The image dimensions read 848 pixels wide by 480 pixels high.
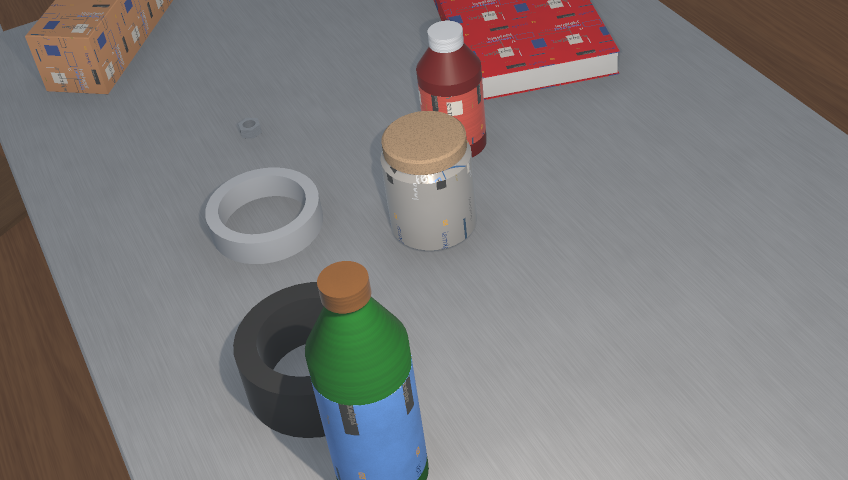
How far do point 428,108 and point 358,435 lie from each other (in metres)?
0.376

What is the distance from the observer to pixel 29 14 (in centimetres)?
277.9

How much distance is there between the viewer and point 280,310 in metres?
0.828

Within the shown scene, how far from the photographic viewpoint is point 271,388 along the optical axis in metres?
0.770

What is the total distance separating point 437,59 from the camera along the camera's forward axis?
3.114ft

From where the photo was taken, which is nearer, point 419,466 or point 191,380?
point 419,466

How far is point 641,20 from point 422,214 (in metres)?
0.398

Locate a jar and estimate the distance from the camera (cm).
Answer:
(429, 180), 86.8 cm

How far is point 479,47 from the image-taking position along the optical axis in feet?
3.582

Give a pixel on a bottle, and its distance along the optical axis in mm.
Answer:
(453,81), 950 mm

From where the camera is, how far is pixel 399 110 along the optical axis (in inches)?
42.25

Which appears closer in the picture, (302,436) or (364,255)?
(302,436)

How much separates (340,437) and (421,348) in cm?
16.3

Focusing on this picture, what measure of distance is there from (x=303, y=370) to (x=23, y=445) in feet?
3.626

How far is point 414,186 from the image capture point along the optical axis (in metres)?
0.872

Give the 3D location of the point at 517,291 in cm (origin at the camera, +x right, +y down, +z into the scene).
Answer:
(7.4, 4.1, 88.2)

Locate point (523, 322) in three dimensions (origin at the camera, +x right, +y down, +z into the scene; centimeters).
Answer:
(7.7, 6.4, 85.7)

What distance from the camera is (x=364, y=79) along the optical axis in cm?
111.7

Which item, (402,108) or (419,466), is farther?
(402,108)
